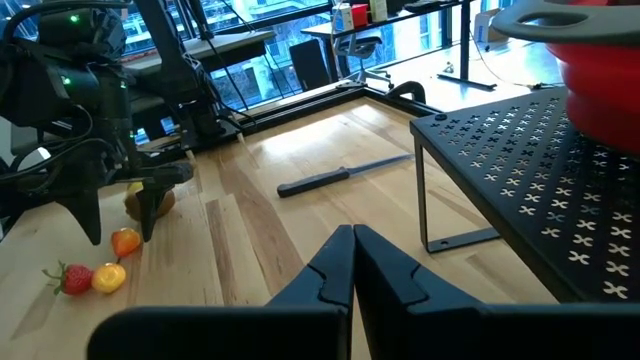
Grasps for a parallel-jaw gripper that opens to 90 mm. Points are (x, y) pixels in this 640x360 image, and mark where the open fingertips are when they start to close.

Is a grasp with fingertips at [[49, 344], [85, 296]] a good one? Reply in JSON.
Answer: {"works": false, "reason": "misses"}

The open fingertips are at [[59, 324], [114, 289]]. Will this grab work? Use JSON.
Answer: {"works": false, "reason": "finger_hits_object"}

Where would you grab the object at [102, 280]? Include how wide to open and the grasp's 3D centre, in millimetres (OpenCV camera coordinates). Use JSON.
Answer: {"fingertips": [[87, 299], [135, 267]], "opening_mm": 54, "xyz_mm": [-243, 117, 364]}

